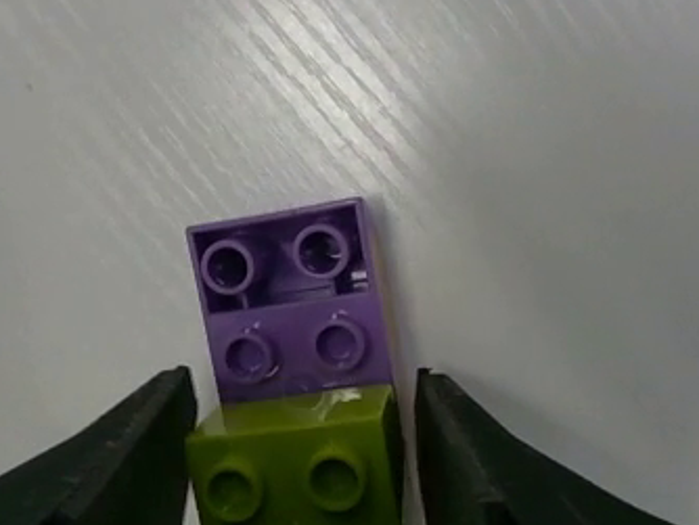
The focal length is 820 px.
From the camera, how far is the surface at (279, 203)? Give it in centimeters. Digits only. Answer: 15.8
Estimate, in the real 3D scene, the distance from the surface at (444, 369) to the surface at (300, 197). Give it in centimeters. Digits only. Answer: 4.3
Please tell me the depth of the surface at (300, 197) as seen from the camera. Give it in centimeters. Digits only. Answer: 15.7
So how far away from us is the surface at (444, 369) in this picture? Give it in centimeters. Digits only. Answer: 15.8
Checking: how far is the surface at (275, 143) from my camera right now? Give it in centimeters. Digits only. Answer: 15.6
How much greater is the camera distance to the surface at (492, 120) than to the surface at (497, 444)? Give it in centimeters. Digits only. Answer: 4.3
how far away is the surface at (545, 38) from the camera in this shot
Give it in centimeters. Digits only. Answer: 14.7
